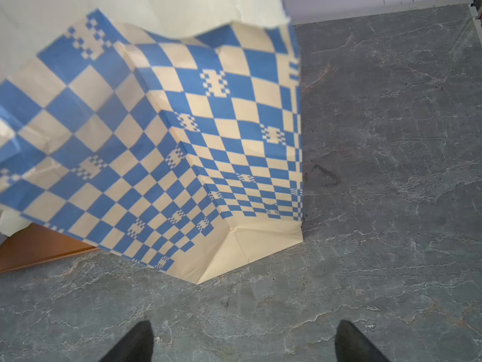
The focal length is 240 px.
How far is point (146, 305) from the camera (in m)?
0.320
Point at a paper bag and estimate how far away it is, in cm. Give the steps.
Pixel: (135, 142)
Opposite edges: (100, 247), (118, 23)
Span in pixels = sqrt((118 - 100)^2 + (247 - 23)^2) = 225 px
Physical span: about 10.9 cm
Depth = focal length * physical span / span in pixels = 240 * 10.9 / 225 = 11.6 cm
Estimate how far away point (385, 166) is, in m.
0.320
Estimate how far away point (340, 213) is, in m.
0.311
